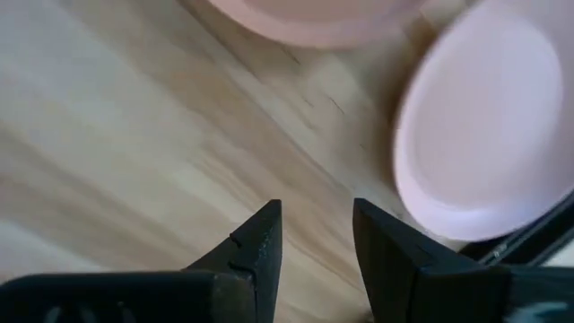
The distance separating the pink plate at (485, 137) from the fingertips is 20.6 centimeters.
